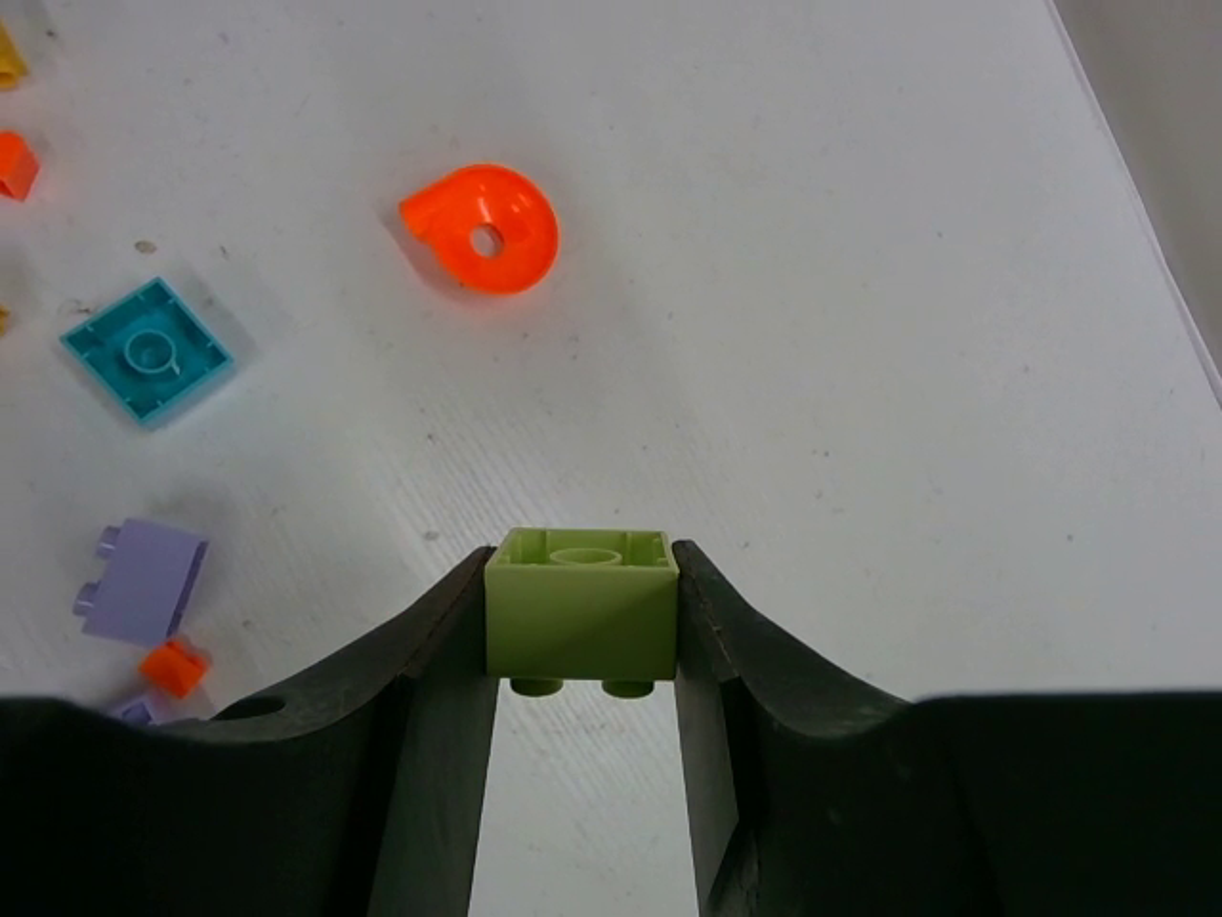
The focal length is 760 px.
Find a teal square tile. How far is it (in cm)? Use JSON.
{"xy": [153, 348], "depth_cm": 21.9}
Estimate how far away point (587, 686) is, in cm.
28.2
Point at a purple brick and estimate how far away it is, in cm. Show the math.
Pixel: (144, 579)
Edge pixels: (118, 639), (162, 523)
Size in the image = sqrt((162 - 118)^2 + (639 - 523)^2) = 124 px
Physical size ≈ 3.2 cm
Distance = focal length * physical size / size in the image = 760 * 3.2 / 124 = 19.6 cm
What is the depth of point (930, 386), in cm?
36.7
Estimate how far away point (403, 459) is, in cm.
26.3
